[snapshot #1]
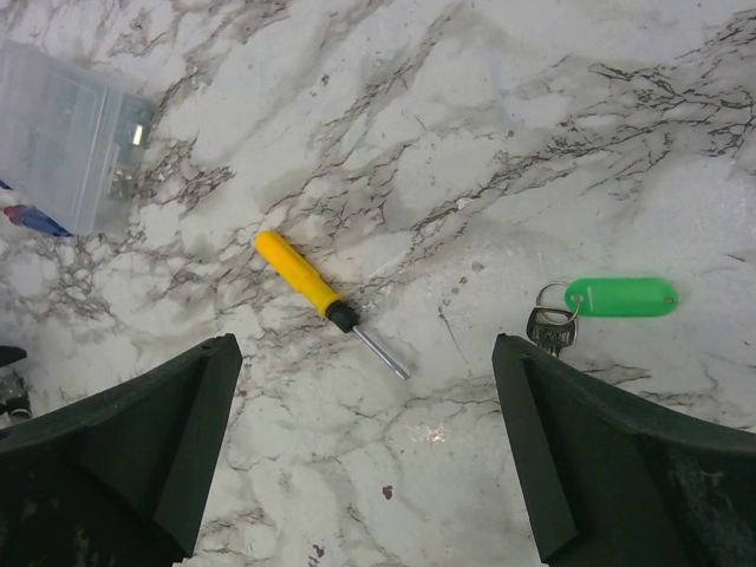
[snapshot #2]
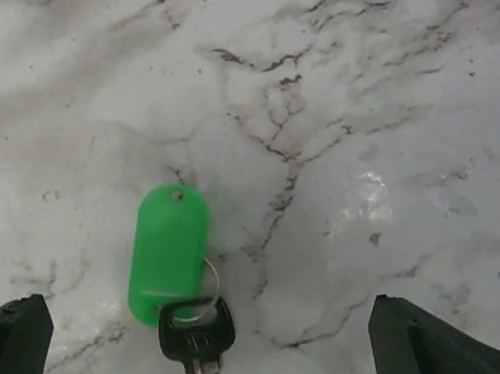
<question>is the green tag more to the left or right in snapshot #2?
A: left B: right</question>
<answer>A</answer>
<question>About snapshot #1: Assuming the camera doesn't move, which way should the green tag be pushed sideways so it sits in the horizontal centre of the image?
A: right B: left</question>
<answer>B</answer>
